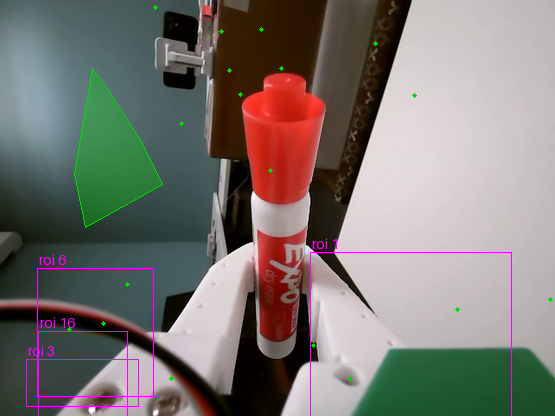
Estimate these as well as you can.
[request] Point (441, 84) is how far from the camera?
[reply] 1.0 ft
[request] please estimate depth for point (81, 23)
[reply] 7.0 ft
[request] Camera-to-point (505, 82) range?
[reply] 0.8 ft
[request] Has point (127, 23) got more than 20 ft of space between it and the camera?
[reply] no
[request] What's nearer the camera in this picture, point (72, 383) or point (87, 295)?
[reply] point (72, 383)
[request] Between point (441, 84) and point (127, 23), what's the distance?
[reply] 8.6 ft
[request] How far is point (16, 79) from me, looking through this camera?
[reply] 7.1 ft
